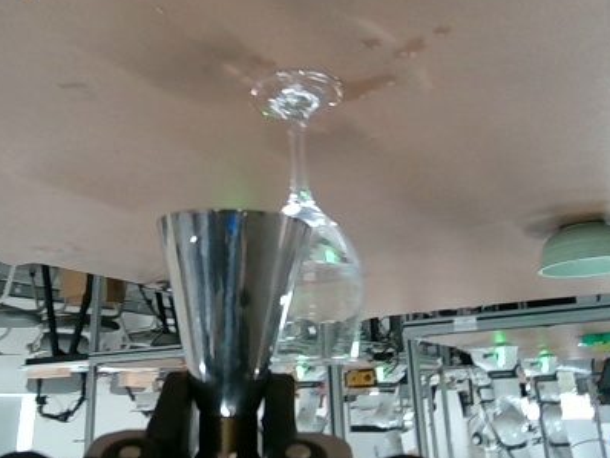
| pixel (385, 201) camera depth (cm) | 70 |
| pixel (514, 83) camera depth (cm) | 45 |
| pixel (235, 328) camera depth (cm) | 14 |
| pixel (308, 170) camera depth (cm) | 59 |
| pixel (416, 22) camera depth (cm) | 37 |
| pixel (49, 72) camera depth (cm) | 39 |
